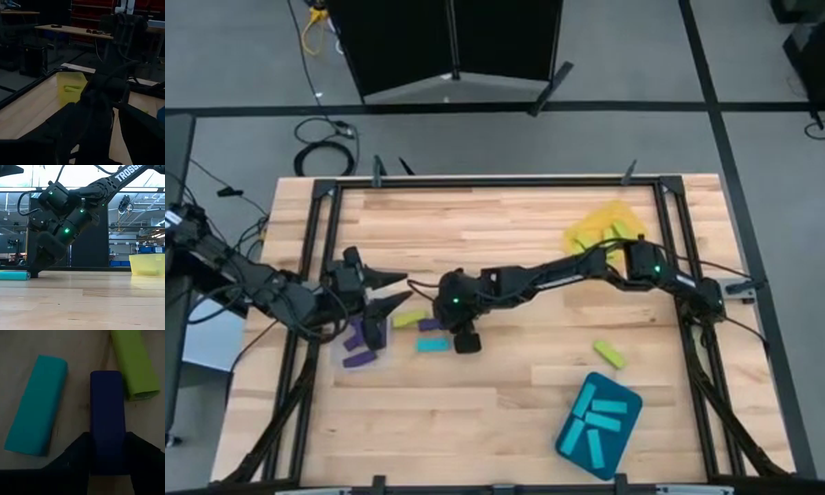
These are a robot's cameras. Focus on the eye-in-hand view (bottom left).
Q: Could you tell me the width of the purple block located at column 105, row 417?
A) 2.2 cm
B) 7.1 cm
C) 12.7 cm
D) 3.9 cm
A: A) 2.2 cm
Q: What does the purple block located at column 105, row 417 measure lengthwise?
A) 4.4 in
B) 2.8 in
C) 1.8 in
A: B) 2.8 in
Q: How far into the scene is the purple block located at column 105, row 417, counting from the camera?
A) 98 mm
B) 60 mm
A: A) 98 mm
